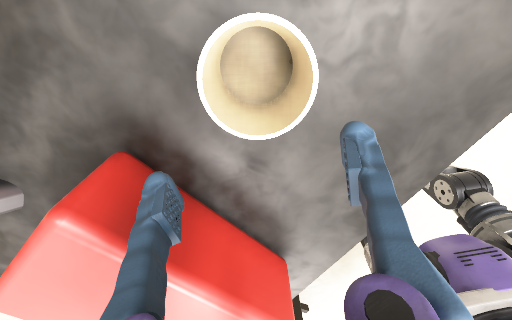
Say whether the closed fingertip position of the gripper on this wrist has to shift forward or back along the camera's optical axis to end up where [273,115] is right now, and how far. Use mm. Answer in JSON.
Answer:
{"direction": "forward", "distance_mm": 32}

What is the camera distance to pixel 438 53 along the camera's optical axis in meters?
0.185

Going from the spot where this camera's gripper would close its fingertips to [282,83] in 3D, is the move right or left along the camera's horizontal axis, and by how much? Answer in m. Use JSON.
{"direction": "right", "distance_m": 0.023}

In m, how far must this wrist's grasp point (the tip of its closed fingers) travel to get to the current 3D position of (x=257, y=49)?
0.101

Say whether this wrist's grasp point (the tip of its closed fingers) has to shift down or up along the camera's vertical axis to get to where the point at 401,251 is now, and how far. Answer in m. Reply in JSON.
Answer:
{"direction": "down", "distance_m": 0.020}

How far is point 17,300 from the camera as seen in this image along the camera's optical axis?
0.612 ft

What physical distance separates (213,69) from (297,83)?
62mm

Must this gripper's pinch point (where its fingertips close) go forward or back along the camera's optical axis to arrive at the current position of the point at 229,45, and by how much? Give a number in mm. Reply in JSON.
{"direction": "forward", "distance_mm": 39}

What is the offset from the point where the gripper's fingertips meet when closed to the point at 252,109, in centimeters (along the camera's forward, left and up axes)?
(5.1, 0.3, 4.7)

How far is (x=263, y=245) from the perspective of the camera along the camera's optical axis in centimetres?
29.3

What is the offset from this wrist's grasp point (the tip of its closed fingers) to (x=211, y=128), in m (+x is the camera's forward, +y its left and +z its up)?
(0.081, 0.043, 0.035)

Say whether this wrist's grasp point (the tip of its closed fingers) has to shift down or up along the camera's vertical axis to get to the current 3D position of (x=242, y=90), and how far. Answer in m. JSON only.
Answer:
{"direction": "up", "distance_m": 0.065}

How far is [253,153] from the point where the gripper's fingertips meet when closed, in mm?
96

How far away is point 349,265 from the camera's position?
1593 mm

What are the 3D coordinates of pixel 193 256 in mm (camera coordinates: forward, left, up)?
(200, 56, -87)

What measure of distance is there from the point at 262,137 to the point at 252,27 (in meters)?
0.090

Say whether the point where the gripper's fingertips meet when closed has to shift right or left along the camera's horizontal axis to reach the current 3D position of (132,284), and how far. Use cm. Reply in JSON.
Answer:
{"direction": "left", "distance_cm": 4.1}

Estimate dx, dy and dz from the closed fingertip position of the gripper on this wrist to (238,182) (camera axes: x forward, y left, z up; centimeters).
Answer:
(11.4, 1.9, -2.1)

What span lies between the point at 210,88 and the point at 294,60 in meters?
0.072

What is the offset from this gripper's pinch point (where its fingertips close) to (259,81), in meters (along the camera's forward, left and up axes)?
(0.053, -0.003, 0.071)
